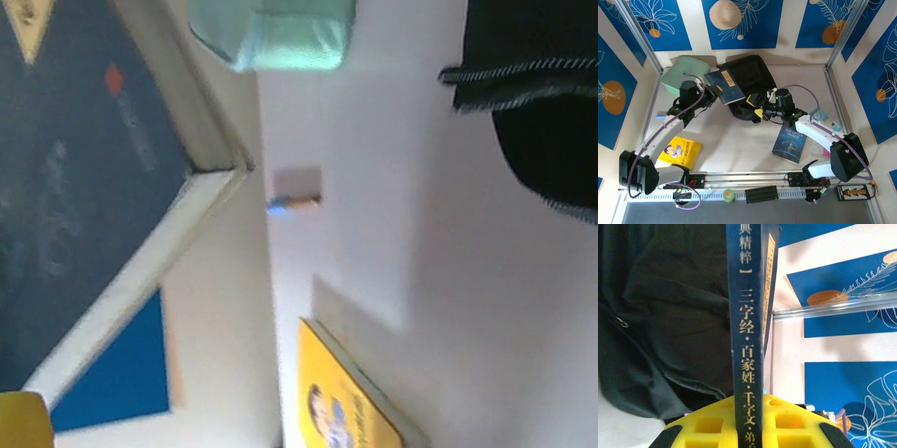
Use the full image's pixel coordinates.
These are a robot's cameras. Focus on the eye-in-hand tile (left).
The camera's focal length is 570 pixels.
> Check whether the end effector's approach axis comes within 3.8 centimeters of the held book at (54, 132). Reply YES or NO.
NO.
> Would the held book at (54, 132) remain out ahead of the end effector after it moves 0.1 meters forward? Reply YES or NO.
NO.
